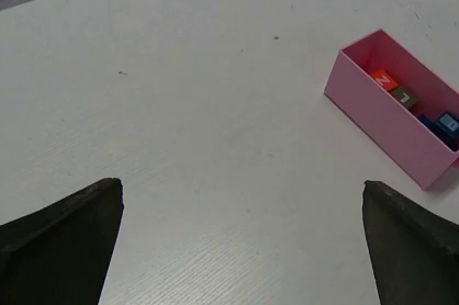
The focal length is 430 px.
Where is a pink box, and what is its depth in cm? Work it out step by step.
Position in the image: (396, 128)
Endpoints: (376, 142), (432, 71)
Size in pixels = sqrt((432 - 376)^2 + (142 - 71)^2) = 90 px
Actual size: about 10.0 cm
Distance = focal length * actual size / size in pixels = 430 * 10.0 / 90 = 47.8 cm
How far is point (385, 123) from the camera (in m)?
0.469
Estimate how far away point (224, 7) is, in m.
0.597
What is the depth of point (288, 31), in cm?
58.7
